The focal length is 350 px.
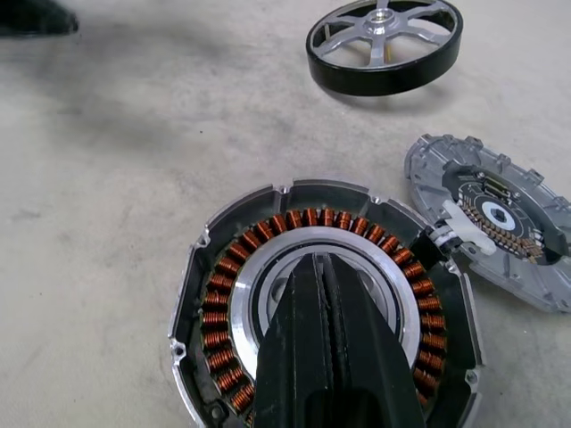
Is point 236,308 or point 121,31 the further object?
point 121,31

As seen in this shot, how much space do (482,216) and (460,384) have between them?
6.9cm

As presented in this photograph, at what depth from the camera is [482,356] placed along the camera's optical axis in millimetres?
97

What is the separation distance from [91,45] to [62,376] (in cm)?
18.4

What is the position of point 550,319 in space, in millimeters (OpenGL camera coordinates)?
(106, -41, -136)

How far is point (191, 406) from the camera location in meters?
0.09

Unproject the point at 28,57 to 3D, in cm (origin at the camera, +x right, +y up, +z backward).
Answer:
(-14.3, 8.8, -19.3)

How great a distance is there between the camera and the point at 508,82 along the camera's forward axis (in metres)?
0.22

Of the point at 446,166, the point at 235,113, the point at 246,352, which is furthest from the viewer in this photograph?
the point at 235,113

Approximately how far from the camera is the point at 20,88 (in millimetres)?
180

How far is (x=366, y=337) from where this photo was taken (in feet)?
0.22

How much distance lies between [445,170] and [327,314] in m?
0.10

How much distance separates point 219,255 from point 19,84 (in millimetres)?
158

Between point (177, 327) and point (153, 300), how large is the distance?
0.03 metres

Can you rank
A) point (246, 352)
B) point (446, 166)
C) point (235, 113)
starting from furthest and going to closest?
point (235, 113)
point (446, 166)
point (246, 352)

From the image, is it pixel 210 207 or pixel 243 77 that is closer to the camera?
pixel 210 207

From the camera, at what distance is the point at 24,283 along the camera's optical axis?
12.6 cm

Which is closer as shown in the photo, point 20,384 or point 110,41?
point 20,384

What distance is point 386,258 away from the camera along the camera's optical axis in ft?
0.38

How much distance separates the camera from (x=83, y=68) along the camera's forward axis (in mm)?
192

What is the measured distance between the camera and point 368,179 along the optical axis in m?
0.17

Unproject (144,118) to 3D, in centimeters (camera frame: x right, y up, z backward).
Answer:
(-6.9, 4.9, -17.5)

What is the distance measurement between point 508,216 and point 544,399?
69mm
